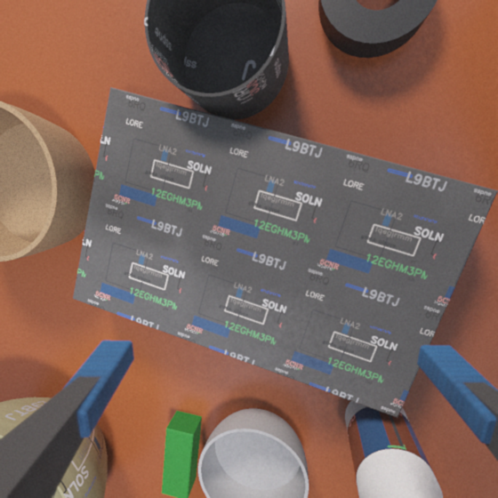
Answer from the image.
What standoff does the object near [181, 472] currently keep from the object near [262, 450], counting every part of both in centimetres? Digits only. 0.9
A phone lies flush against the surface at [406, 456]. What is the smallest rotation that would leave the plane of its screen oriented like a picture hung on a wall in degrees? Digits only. 0
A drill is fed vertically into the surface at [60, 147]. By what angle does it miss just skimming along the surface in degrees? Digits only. 4
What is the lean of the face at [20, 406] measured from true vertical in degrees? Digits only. 16
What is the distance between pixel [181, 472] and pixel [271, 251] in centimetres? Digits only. 19.1
